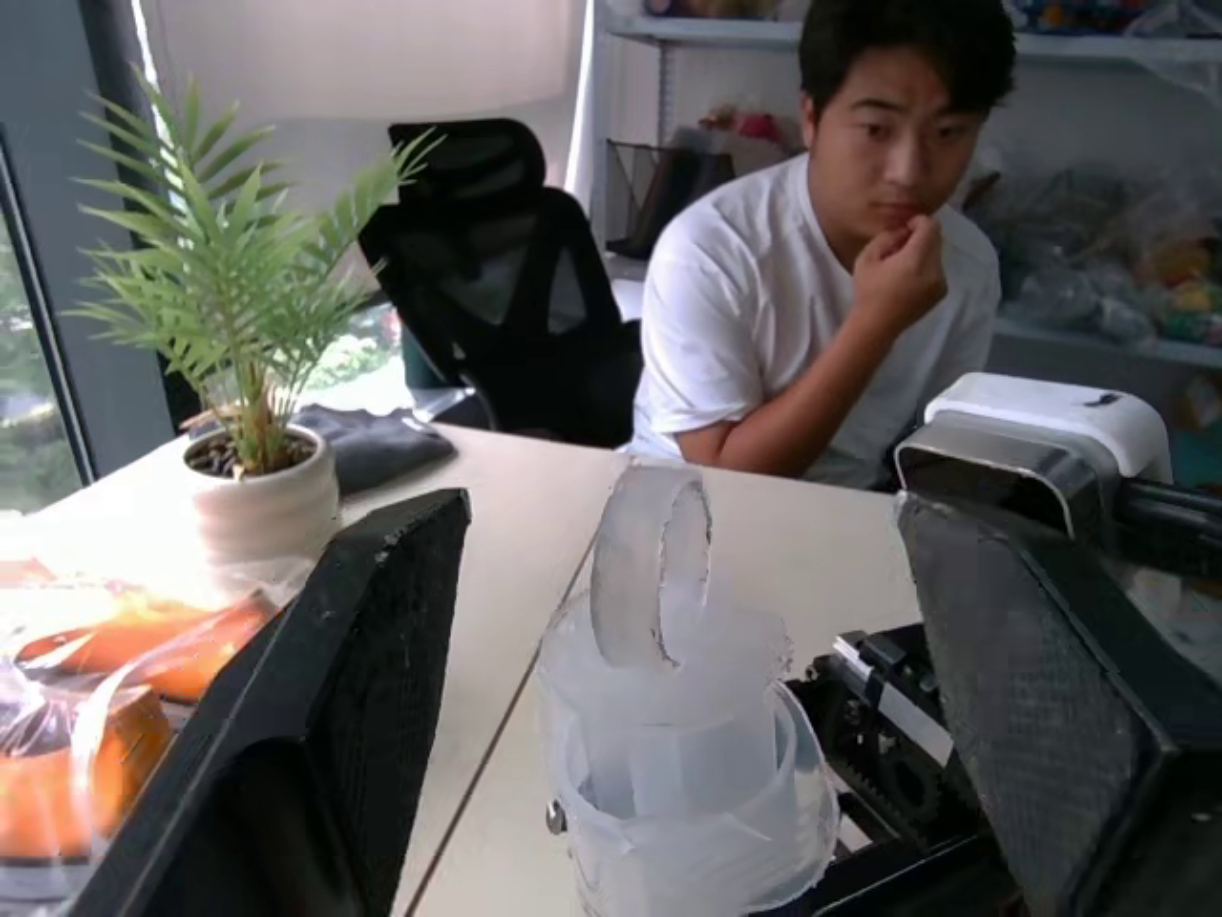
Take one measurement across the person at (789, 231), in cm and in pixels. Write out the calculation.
True size ~ 40.0 cm
Endpoints: (672, 221), (993, 250)
Size in pixels = sqrt((993 - 672)**2 + (250 - 221)**2) = 322 px
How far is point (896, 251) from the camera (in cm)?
73.2
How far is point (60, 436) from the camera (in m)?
1.09
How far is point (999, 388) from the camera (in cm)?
14.7
